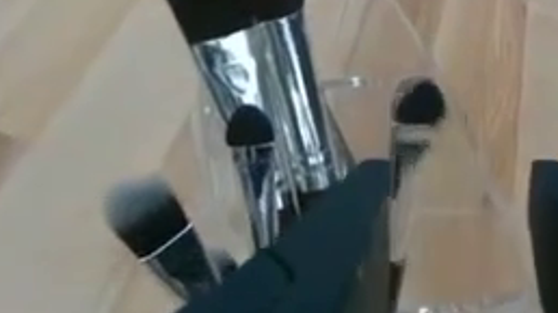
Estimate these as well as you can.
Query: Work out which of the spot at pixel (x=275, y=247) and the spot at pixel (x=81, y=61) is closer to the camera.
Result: The spot at pixel (x=275, y=247)
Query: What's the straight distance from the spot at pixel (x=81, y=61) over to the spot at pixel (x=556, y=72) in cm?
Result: 21.5 cm
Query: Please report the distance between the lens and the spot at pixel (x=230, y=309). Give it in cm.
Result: 6.5 cm
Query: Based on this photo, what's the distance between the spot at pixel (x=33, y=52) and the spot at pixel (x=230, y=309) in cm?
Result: 24.9 cm
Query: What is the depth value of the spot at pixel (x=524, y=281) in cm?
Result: 25.5 cm
